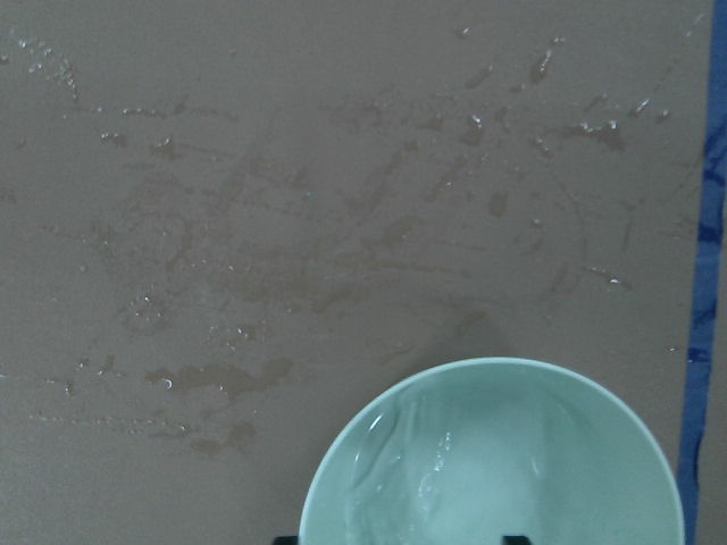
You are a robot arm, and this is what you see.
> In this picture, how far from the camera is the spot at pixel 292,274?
Somewhere near 22.9 cm.
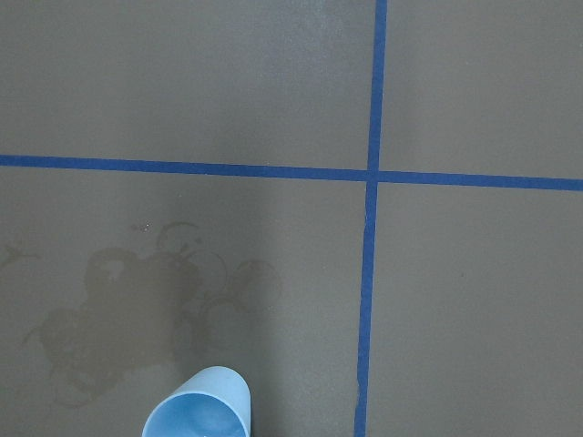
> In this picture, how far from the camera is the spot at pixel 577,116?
Somewhere near 36.6 cm.
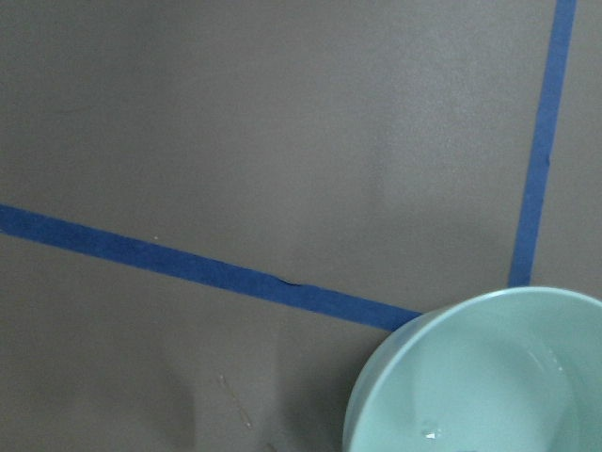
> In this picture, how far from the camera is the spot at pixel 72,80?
Somewhere near 15.8 cm.
